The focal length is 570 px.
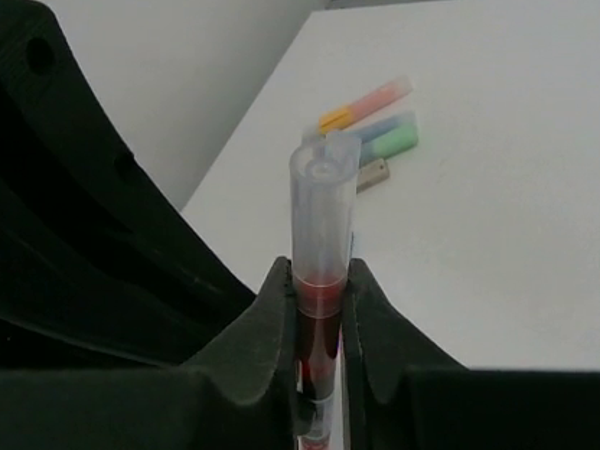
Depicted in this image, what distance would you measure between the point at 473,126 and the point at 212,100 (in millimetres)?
447

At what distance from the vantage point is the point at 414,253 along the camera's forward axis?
49.2 cm

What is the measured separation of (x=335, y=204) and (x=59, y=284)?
5.9 cm

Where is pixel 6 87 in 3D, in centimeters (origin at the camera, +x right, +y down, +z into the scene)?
(-5.5, -2.6, 10.6)

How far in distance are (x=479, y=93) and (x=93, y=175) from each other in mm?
482

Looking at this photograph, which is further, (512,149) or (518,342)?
(512,149)

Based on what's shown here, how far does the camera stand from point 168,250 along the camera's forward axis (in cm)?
13.8

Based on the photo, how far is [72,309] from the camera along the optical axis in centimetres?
11.8

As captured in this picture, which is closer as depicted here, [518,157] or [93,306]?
[93,306]

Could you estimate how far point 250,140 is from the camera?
739 mm

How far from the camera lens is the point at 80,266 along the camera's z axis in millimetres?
121

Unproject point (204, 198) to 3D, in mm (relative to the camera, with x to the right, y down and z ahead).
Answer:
(-123, -35, 736)

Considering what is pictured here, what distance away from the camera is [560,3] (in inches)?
21.01

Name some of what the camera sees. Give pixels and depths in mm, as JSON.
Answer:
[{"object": "white tabletop", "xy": [581, 209], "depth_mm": 417}]

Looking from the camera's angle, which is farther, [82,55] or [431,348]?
[82,55]

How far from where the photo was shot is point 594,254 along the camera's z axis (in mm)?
395

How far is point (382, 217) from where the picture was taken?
53.5cm

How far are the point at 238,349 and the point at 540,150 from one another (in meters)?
0.439
